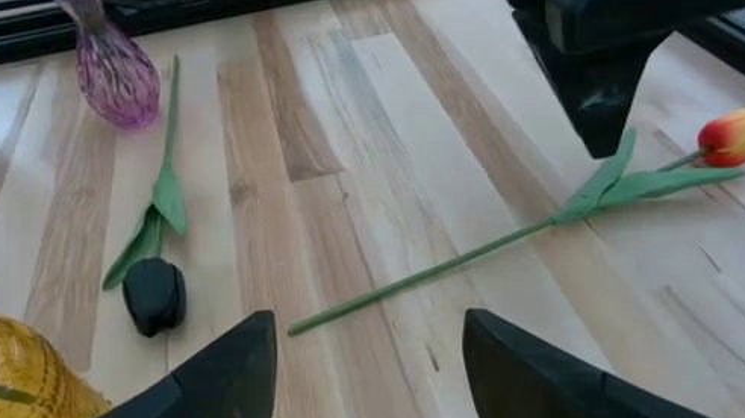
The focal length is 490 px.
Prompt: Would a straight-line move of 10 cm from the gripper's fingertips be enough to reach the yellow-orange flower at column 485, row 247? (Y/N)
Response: N

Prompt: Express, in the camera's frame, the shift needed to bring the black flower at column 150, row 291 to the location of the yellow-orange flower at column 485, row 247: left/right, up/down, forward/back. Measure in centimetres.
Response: right: 18.9 cm, up: 2.4 cm, forward: 2.6 cm

